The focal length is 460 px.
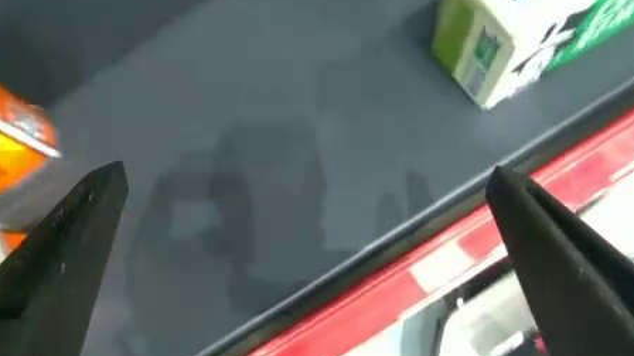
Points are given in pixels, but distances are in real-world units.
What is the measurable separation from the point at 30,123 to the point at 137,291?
9.4 centimetres

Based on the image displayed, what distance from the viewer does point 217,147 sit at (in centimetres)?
21.7

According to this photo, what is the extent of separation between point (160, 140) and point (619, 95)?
0.199 metres

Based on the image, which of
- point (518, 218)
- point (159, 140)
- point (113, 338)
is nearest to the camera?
point (518, 218)

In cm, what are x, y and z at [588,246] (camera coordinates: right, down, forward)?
(5.6, 1.4, 10.1)

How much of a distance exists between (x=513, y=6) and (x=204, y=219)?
14.6 cm

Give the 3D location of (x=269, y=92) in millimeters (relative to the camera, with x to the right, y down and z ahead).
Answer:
(-23, -40, 222)

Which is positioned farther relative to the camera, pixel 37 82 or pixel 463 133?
pixel 37 82

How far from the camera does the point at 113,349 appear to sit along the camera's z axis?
0.194 m

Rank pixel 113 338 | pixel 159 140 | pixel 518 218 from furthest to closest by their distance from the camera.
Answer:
pixel 159 140 > pixel 113 338 > pixel 518 218

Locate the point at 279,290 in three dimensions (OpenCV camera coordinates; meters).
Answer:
(-0.016, 0.048, 0.195)

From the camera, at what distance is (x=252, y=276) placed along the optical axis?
0.198 meters

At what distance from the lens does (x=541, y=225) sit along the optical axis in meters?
0.108

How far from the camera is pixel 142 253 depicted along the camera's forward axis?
20.5cm

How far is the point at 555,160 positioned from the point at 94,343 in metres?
0.212

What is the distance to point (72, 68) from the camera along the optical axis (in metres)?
0.235

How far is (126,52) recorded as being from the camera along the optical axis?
0.770 feet

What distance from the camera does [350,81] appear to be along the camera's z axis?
22.0cm

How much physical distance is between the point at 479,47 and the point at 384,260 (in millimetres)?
92

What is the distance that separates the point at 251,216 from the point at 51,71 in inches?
5.35

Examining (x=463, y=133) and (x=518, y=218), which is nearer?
(x=518, y=218)

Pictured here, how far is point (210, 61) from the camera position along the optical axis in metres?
0.229

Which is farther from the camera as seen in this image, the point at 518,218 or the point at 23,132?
the point at 23,132
